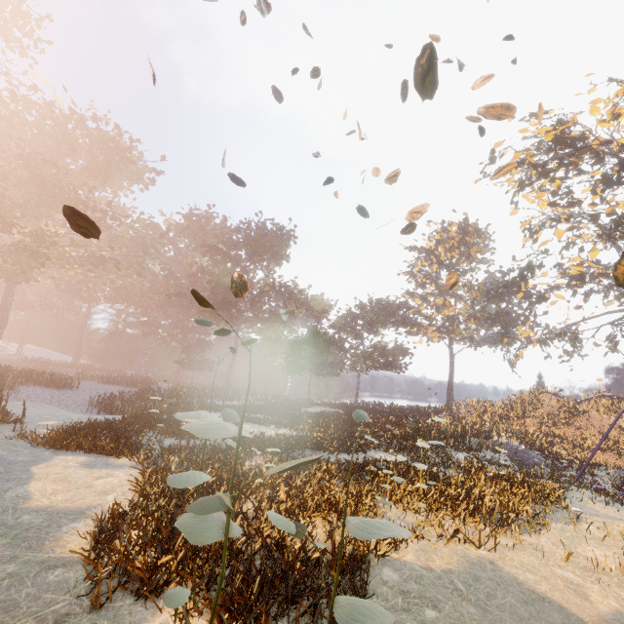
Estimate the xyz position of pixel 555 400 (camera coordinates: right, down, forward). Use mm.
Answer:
(23951, 8688, 30719)

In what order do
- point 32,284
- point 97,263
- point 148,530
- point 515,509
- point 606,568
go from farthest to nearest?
point 32,284 > point 97,263 > point 515,509 > point 606,568 > point 148,530

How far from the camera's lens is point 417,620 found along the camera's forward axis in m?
4.01

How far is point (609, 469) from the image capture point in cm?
1906

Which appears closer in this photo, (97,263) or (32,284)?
(97,263)

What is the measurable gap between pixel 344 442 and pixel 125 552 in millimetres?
10830

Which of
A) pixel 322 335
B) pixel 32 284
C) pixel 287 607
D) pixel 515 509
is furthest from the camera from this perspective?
pixel 32 284

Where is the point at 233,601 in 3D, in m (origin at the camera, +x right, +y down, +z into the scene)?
(-0.88, 3.23, 3.49)

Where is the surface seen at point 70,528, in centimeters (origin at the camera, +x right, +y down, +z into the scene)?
(-403, 362, 521)

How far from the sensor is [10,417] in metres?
12.5

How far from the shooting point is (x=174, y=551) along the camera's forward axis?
4.29 m

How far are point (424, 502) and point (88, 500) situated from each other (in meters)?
7.45

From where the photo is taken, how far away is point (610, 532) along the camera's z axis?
744 cm

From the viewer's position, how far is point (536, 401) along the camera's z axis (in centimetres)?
3062

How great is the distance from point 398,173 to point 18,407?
23988mm

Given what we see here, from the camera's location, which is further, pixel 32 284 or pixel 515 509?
pixel 32 284

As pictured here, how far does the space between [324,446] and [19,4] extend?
5164 centimetres

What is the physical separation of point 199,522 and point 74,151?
44692mm

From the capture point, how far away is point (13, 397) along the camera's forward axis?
2053 centimetres

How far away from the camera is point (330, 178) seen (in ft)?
19.6

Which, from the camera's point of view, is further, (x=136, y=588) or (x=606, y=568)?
(x=606, y=568)

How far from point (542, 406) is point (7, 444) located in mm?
37860

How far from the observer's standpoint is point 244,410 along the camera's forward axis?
7.12 feet
